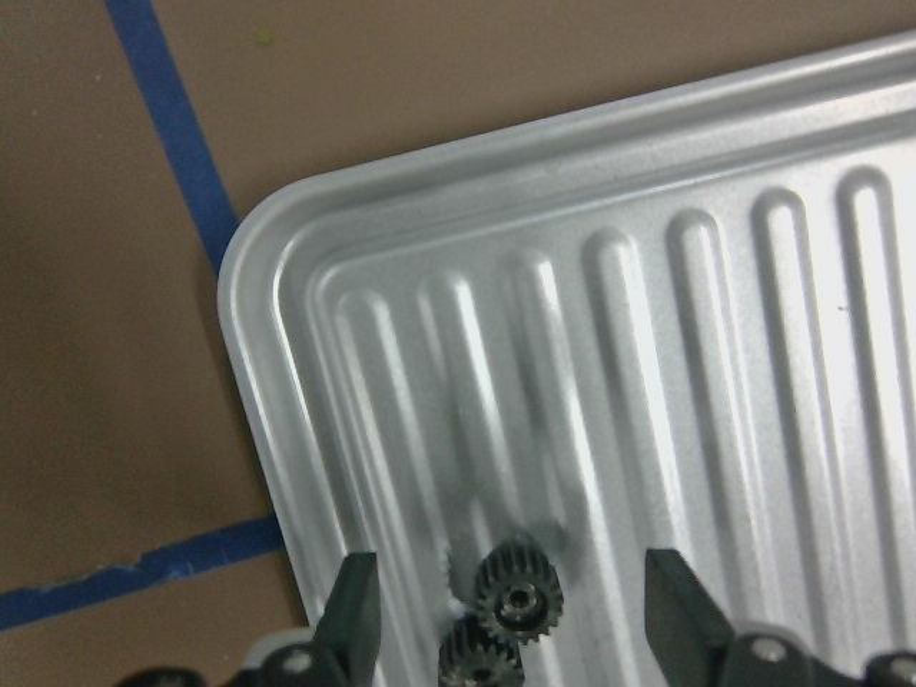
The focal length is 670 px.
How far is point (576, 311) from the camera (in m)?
0.16
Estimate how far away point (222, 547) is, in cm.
17.2
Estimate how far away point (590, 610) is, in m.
0.17
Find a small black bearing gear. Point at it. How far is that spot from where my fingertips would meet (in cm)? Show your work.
Where the fingertips would meet: at (509, 583), depth: about 16.0 cm
Small black bearing gear: at (520, 594), depth: about 16.5 cm
Forward = object depth - fingertip depth = 16.5 - 16.0 = 0.5 cm
Right of the fingertips: about 0.3 cm
Down from the fingertips: about 0.5 cm
Distance = sqrt(forward^2 + right^2 + down^2) = sqrt(0.5^2 + 0.3^2 + 0.5^2) = 0.8 cm
